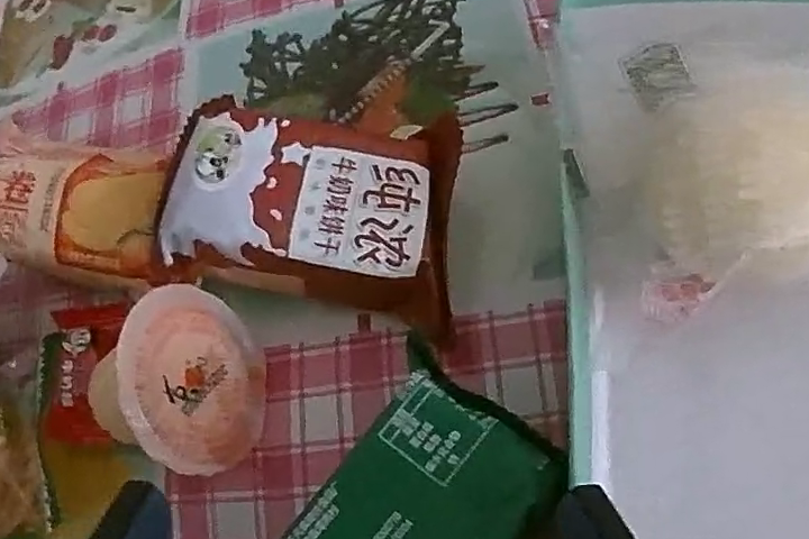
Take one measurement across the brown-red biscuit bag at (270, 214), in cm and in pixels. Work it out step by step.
True size: about 6.9 cm
Endpoints: (161, 206), (446, 228)
Apparent size = sqrt((446 - 161)^2 + (228 - 206)^2) = 286 px
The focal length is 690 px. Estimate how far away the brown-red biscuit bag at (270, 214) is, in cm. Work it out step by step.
Distance from the camera = focal length * true size / apparent size = 690 * 6.9 / 286 = 16.6 cm
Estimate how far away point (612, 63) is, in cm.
13.9
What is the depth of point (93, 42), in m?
0.26
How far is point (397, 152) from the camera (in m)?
0.17
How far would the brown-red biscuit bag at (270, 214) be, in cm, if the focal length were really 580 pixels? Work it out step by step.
Distance from the camera = focal length * true size / apparent size = 580 * 6.9 / 286 = 14.0 cm
